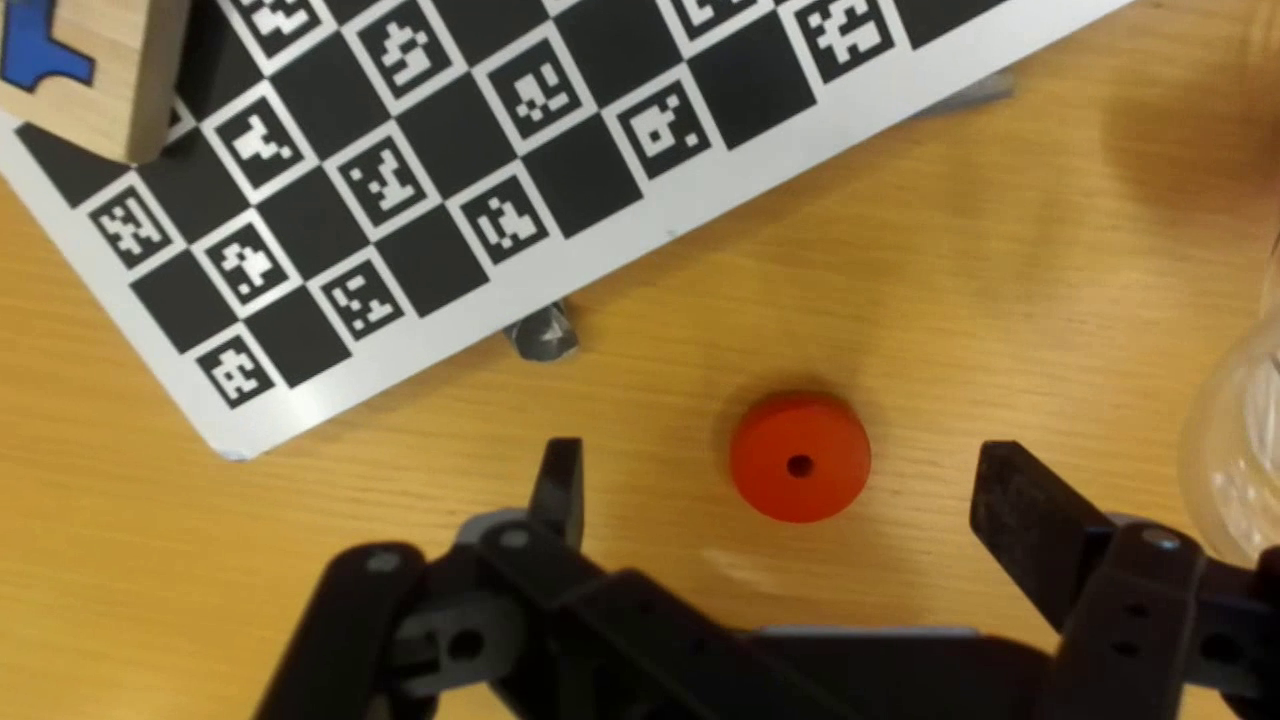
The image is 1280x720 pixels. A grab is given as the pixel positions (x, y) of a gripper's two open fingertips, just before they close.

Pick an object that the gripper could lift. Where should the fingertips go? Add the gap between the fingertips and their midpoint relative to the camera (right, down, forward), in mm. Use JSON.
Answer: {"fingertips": [[693, 475], [907, 423]], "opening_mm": 59, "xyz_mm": [42, 23, 200]}

